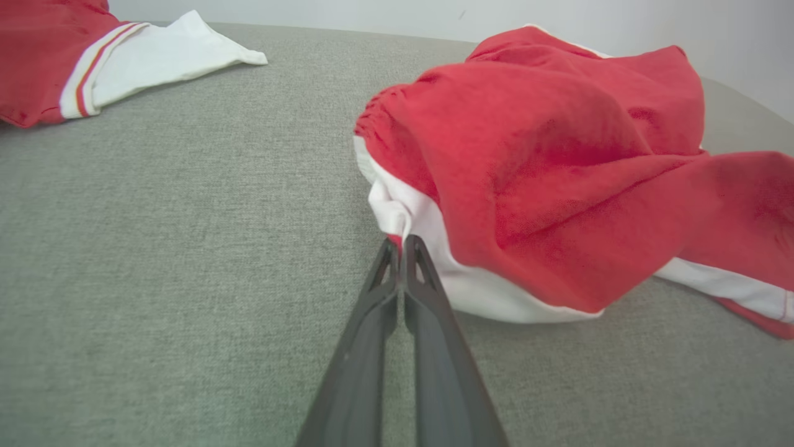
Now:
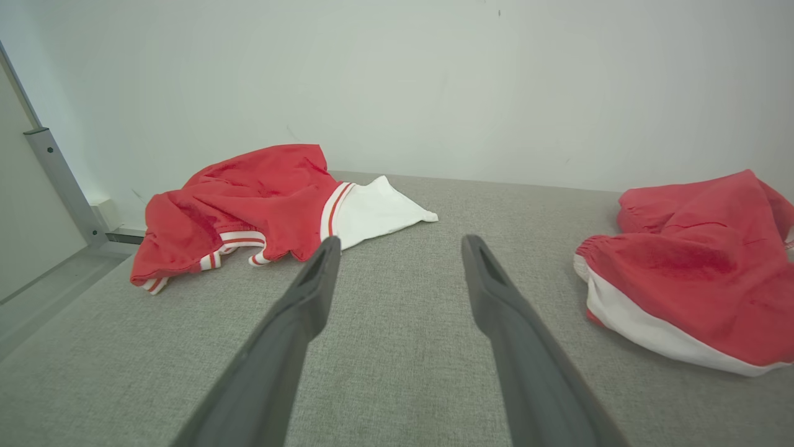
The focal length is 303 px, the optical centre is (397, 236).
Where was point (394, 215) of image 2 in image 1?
[198, 58]
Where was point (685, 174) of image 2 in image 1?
[579, 35]
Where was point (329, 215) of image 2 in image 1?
[90, 62]
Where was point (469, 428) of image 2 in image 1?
[262, 321]
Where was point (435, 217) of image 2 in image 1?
[262, 58]
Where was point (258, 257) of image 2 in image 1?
out of view
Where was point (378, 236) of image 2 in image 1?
[163, 83]
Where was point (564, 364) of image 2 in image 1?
on the gripper
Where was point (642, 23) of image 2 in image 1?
out of view
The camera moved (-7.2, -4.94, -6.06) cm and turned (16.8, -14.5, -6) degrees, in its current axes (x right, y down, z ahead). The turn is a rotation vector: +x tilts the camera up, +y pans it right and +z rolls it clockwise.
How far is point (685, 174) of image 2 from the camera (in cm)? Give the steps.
In image 1: (579, 35)
Lens distortion: too large to triangulate
Estimated depth ≈ 59.3 cm
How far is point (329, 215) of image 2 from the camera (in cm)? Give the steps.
In image 1: (90, 62)
Lens distortion: too large to triangulate
Estimated depth ≈ 34.0 cm
